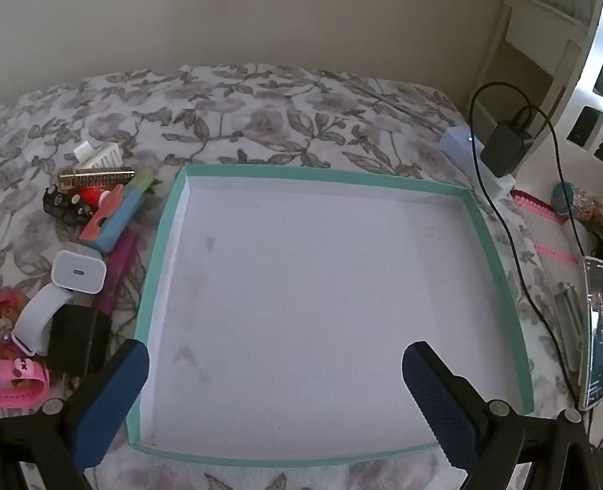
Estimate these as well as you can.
**distance from the surface at <375, 445> to the surface at <327, 239>? Round it.**
17 centimetres.

**Give an estimate of the distance between the surface at <467, 307> and the surface at <345, 199>. Round it.**
16 centimetres.

**distance camera the surface at <204, 41>
Round it.**
45 centimetres.

**Is the surface at <327, 239> less than 60 centimetres from the camera?**
Yep.

**what is distance of the surface at <345, 199> to the camera
Round it.**
29 centimetres.

**For the log: distance between the surface at <95, 26> and the surface at <456, 270>? Round it.**
70 centimetres.

